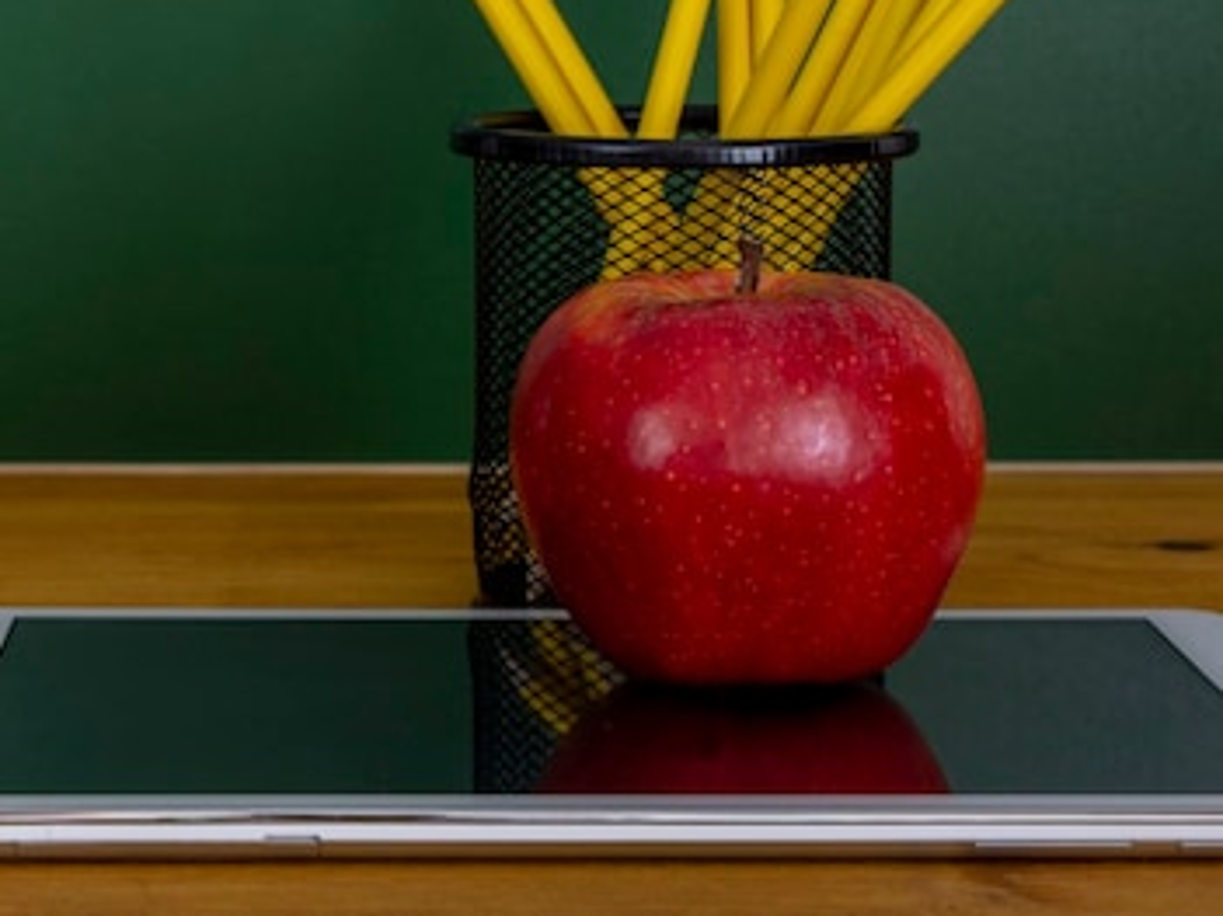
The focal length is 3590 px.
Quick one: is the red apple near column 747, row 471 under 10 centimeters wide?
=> yep
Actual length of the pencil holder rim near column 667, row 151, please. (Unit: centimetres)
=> 8.0 centimeters
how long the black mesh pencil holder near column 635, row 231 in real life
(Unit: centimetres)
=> 8.7 centimeters
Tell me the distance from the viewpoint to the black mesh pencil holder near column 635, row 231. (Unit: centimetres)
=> 62.7 centimeters
